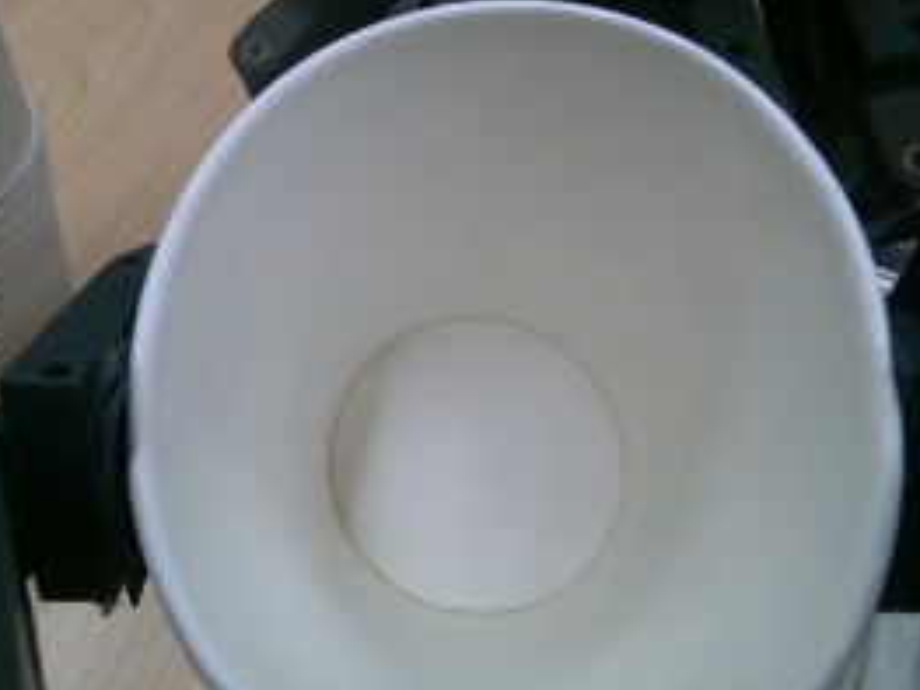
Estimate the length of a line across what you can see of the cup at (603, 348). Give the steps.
True size ≈ 7.0 cm
Edges: (134, 348), (886, 348)
Size in pixels = 886 - 134 = 752 px
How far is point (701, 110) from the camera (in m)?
0.078
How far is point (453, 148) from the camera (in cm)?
9.1
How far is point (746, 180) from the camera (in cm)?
7.8
